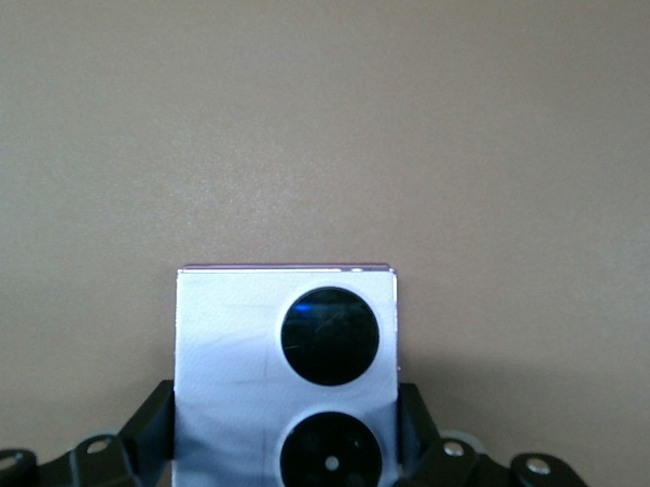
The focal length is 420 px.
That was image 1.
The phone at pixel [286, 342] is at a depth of 14.0 cm.
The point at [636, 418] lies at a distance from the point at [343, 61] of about 17.8 cm.
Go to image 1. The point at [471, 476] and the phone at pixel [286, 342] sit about 6.7 cm from each other.
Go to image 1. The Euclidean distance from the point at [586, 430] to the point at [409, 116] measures 13.7 cm.
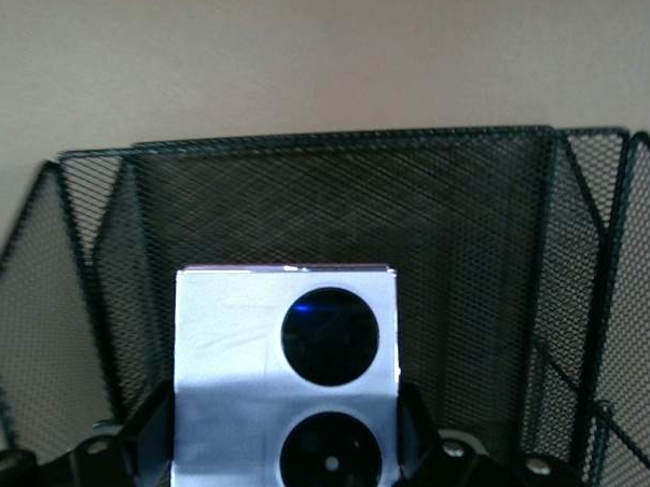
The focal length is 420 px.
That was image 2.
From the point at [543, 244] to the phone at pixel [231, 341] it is 20.3 cm.
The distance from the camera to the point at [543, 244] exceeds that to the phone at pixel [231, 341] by 11.5 cm.
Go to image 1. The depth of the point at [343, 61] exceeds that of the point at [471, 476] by 7.3 cm.
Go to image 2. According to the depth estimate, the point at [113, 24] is 22.1 cm from the camera.
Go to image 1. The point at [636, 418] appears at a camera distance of 15.5 cm.
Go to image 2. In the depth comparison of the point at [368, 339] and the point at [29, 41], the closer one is the point at [368, 339].
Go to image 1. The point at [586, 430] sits 15.4 cm from the camera.
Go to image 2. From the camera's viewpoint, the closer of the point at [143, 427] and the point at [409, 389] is the point at [143, 427].
